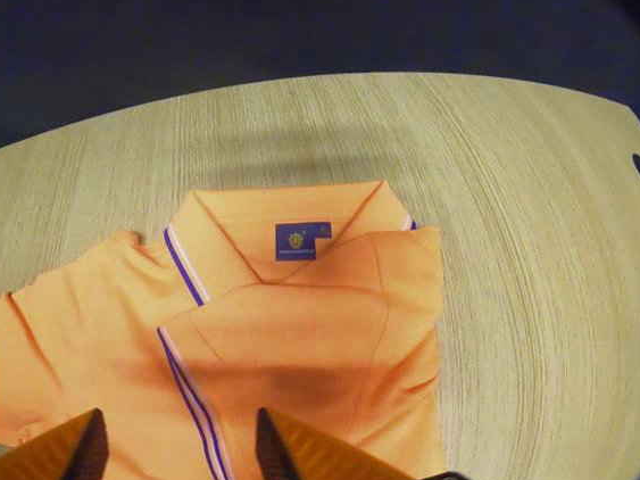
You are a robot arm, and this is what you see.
Q: The shirt seen at 239,361 vs pixel 412,90: is the first one farther from the camera? (yes/no)
A: No
Q: Taking depth into account, what's the distance between the shirt seen at 239,361 and pixel 412,90, in centimetres? No need to be exact. Tell me briefly.
A: The real-world distance between the shirt seen at 239,361 and pixel 412,90 is approximately 33cm.
Q: What's the distance from my viewpoint to pixel 69,24, in centimetres? No need to be exact. Tell me briefly.
A: Pixel 69,24 lies at roughly 21cm from the camera.
Q: Pixel 66,148 — depth, in centimetres? No need to be exact. Tell me briefly.
A: The distance between the lens and pixel 66,148 is 31cm.
Q: How far into the scene is pixel 89,130, counting from the camera, in centimetres? No need to be exact. Tell me briefly.
A: Looking through the camera, pixel 89,130 is about 32cm away.
Q: What's the distance to pixel 235,54 from the camera position, in centimetres? No need to be exact. Tell me briefly.
A: From the viewpoint of this photo, pixel 235,54 is 30cm away.
